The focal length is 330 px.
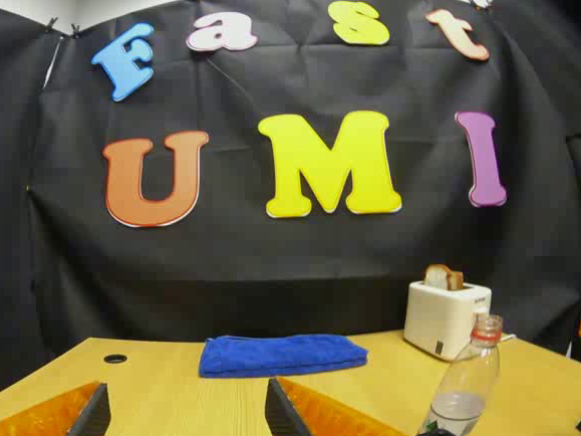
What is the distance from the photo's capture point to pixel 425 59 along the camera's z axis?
86.2 cm

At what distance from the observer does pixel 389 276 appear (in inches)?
29.62

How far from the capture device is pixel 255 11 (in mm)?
894

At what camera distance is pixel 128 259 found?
2.355ft

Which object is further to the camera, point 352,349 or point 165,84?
point 165,84

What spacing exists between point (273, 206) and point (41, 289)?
2.303 ft

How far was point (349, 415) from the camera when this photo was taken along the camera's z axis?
4.02 inches

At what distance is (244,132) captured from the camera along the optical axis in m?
0.807

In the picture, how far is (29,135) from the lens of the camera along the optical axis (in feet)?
2.371

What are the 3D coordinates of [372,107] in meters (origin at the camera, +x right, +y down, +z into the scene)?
(0.241, -0.334, 0.814)

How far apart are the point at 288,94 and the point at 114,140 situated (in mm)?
515

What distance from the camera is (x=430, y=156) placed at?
0.789m

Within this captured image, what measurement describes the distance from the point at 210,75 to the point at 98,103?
0.370 meters

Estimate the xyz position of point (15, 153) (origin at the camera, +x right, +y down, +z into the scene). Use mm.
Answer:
(-774, -252, 667)

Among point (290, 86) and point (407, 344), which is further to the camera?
point (290, 86)

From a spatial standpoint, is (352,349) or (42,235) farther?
(42,235)

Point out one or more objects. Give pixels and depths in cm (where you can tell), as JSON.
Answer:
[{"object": "folded blue towel", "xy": [282, 355], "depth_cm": 56.1}, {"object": "clear plastic water bottle", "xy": [466, 378]}]

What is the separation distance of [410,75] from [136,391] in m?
1.112
